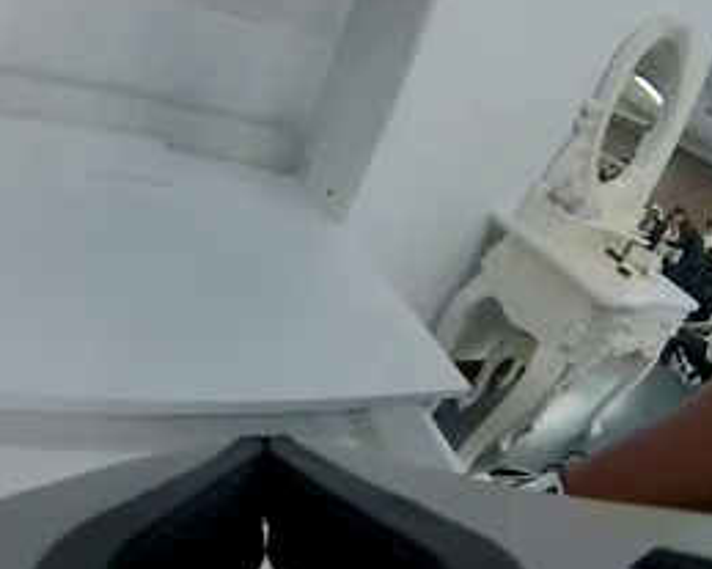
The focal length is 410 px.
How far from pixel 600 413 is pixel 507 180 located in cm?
142.5

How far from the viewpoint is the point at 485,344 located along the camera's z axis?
1.71 meters

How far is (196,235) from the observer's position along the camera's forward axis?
49.8 cm

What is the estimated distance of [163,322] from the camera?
35.2 cm

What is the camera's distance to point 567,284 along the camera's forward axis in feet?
3.68

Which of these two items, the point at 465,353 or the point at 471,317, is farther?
the point at 465,353

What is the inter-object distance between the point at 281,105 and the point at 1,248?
61.0 cm

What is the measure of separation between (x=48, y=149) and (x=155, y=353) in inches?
16.86

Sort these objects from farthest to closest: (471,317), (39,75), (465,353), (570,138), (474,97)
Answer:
1. (465,353)
2. (471,317)
3. (570,138)
4. (474,97)
5. (39,75)

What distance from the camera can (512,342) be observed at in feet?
5.09

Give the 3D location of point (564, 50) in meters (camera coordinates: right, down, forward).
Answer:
(0.620, -0.633, 1.053)

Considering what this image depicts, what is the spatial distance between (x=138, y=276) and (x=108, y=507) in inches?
14.41

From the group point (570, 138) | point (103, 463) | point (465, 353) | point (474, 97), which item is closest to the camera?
point (103, 463)

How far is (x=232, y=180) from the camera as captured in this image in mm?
693

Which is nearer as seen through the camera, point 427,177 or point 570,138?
point 427,177

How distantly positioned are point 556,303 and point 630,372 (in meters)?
1.07

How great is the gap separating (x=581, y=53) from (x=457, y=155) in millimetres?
518

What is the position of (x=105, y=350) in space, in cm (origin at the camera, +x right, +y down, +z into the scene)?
(-19.9, 5.9, 29.7)

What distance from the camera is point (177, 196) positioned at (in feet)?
1.83

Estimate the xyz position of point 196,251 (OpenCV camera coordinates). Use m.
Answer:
(-0.188, -0.037, 0.466)

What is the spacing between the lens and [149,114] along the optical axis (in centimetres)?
65.1

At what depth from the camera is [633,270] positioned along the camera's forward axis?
57.87 inches
